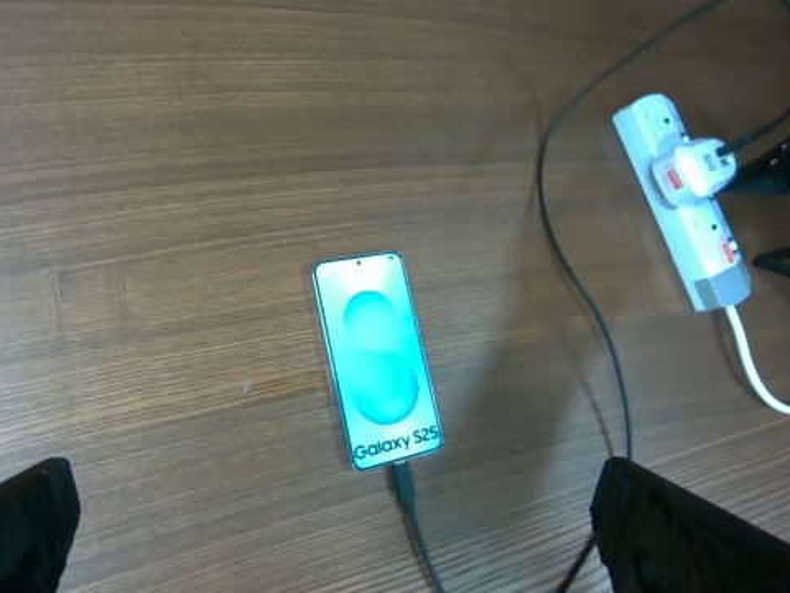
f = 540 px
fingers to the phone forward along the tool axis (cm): 25.1
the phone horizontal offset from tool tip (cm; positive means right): 2.7
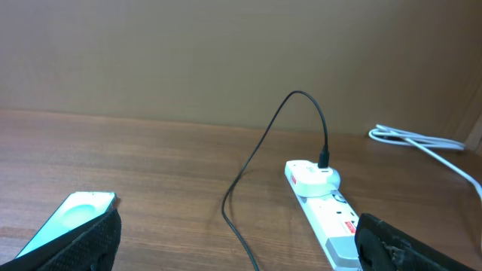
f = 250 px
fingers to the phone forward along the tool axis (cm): 19.3
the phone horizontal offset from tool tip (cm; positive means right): -21.6
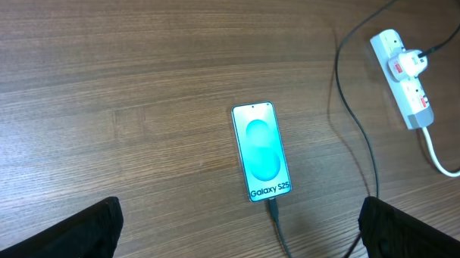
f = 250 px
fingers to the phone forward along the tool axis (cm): 24.8
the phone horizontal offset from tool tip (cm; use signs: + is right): 2.9
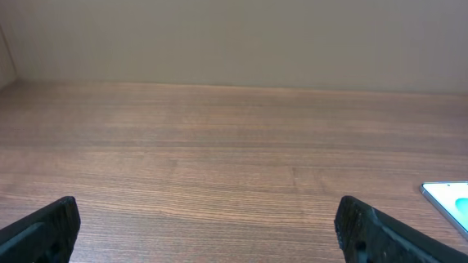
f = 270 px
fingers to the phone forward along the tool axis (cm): 17.8
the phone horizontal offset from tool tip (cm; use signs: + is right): 29.4
